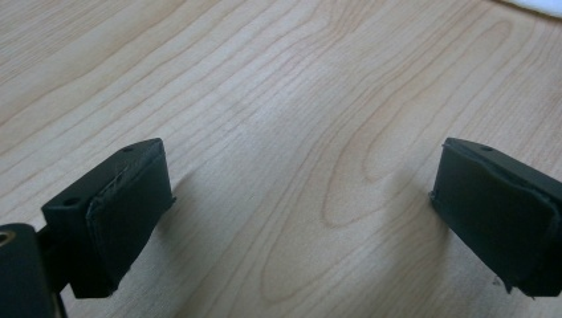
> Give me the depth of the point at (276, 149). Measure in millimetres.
About 106 mm
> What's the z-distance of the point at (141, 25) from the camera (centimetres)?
About 12.6 cm
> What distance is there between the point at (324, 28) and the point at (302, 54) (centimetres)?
About 1.8 cm
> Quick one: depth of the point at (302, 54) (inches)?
About 4.8 in
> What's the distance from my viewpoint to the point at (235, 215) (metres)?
About 0.097 m
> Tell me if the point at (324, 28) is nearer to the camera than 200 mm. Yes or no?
Yes
